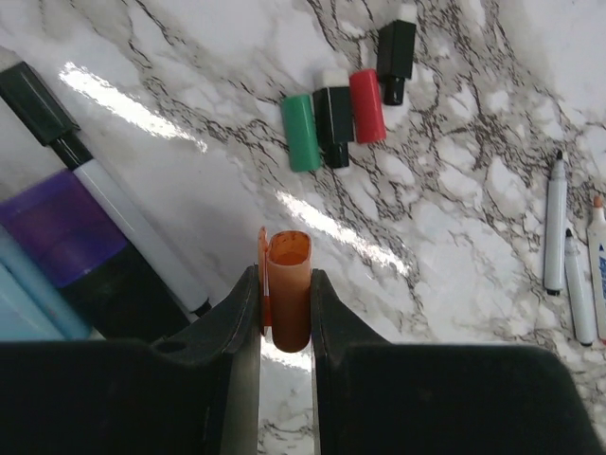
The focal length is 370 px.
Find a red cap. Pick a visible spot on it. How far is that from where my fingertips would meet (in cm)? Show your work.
Where the fingertips would meet: at (289, 278), depth ≈ 14.9 cm
Red cap: at (363, 81), depth ≈ 15.6 cm
Forward = object depth - fingertip depth = 15.6 - 14.9 = 0.7 cm
Right of the fingertips ≈ 3.1 cm
Down from the fingertips ≈ -8.2 cm
Straight-line distance = sqrt(forward^2 + right^2 + down^2) = sqrt(0.7^2 + 3.1^2 + (-8.2)^2) = 8.8 cm
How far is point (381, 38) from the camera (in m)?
0.16
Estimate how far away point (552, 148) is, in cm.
21.6
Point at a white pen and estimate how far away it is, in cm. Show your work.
Position in the image: (556, 191)
Edges: (553, 295), (557, 155)
Apparent size = sqrt((557 - 553)^2 + (295 - 155)^2) = 140 px
Actual size ≈ 8.5 cm
Distance = focal length * actual size / apparent size = 370 * 8.5 / 140 = 22.5 cm
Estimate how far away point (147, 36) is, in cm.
13.3
